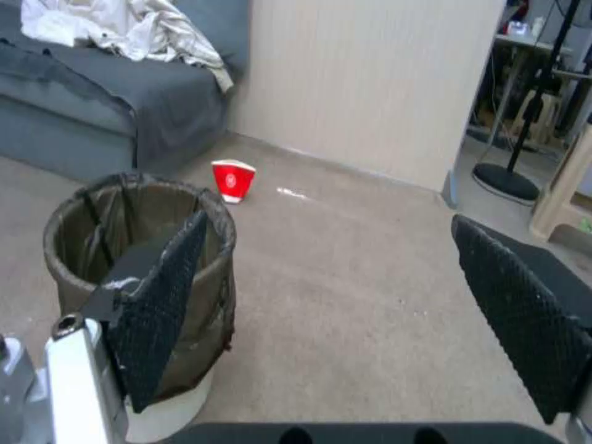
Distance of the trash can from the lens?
0.44 m

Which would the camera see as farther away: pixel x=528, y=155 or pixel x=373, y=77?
Pixel x=528, y=155

